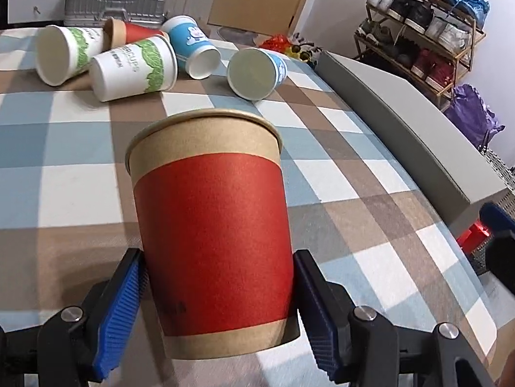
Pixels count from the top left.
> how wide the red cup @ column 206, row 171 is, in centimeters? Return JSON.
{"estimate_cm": 5.4}
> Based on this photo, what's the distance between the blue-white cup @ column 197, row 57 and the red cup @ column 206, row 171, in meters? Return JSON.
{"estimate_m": 0.312}
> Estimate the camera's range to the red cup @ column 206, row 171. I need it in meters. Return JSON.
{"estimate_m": 0.099}
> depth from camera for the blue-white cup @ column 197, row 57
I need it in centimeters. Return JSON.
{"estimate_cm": 36.8}
